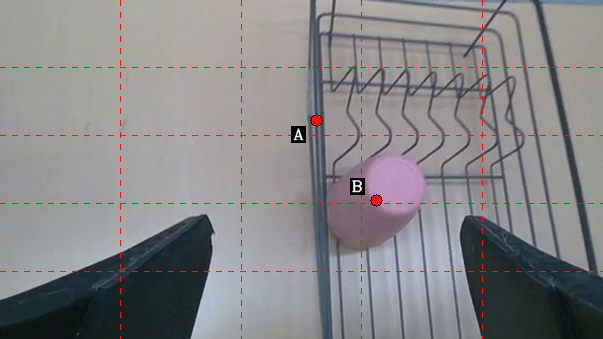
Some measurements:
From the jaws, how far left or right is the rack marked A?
left by 1.4 inches
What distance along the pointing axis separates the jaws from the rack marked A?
approx. 11.0 inches
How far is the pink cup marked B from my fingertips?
approx. 8.5 inches
